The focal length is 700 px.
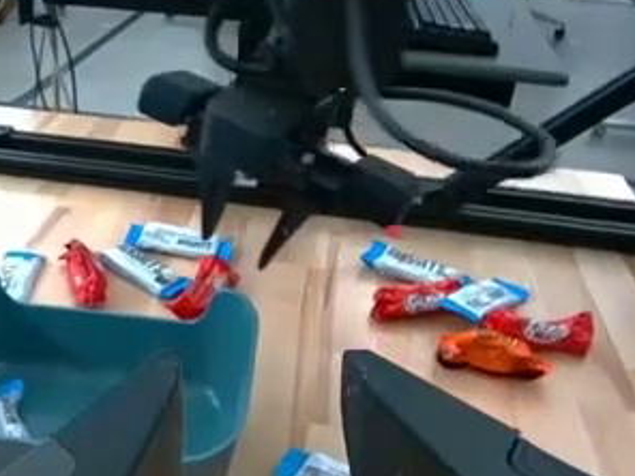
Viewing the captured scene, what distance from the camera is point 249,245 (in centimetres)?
62.4

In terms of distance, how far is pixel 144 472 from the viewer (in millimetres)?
70

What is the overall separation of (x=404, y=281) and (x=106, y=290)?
0.814ft

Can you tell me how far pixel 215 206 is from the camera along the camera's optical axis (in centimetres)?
48.6

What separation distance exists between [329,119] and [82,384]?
23.1 centimetres

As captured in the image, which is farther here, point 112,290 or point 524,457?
point 112,290

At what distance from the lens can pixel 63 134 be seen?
0.762 meters

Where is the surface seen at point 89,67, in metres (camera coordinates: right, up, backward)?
(-1.195, 0.893, -3.509)

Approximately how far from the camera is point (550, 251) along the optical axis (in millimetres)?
676

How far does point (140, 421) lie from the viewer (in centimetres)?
7.7

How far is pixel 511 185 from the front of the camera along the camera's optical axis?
2.448 feet

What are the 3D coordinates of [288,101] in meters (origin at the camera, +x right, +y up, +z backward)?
(-0.018, 0.077, -0.397)

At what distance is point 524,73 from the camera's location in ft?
3.141

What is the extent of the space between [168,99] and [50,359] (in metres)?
0.189

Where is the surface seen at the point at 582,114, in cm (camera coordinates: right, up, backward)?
(22.0, 10.4, -63.6)

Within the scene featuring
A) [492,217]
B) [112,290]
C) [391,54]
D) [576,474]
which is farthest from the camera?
[492,217]

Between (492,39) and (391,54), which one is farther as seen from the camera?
(492,39)

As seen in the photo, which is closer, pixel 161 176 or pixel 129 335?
pixel 129 335

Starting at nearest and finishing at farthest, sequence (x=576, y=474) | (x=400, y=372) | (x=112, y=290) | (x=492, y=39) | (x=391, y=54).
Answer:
(x=576, y=474)
(x=400, y=372)
(x=391, y=54)
(x=112, y=290)
(x=492, y=39)

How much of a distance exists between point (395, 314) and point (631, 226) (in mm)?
281

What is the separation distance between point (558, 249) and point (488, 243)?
0.065 metres

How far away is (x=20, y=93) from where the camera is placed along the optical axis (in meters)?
3.142

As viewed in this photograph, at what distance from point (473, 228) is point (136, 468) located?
643mm
